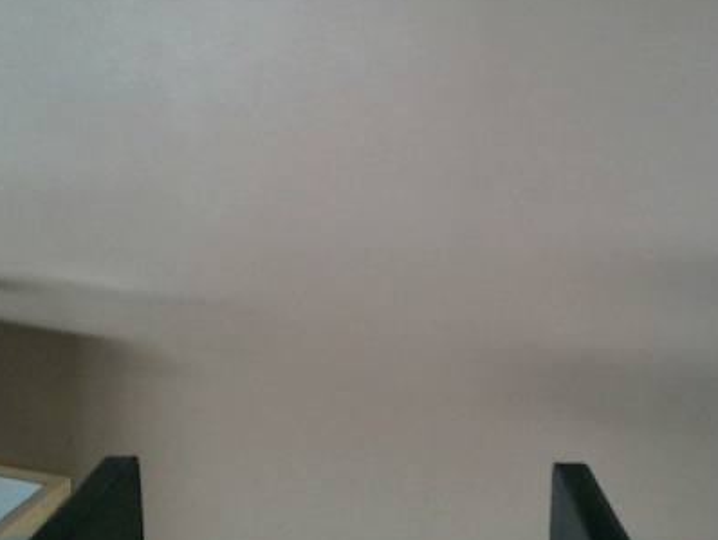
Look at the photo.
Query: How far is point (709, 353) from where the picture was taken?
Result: About 441 millimetres
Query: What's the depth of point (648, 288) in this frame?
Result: About 440 millimetres
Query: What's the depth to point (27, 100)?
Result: About 495 millimetres
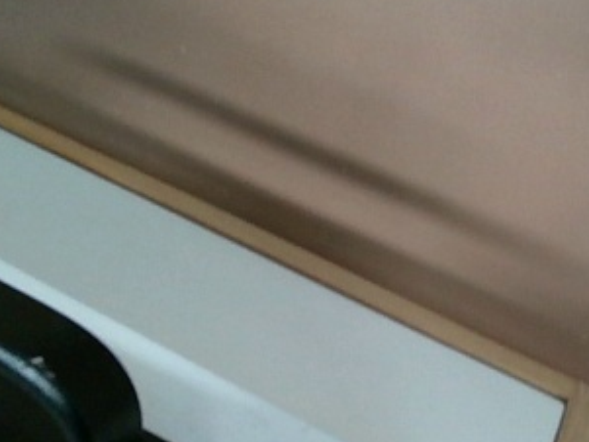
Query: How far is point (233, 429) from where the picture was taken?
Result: About 190 millimetres
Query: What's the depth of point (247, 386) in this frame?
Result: About 241 millimetres
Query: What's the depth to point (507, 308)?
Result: About 263 millimetres
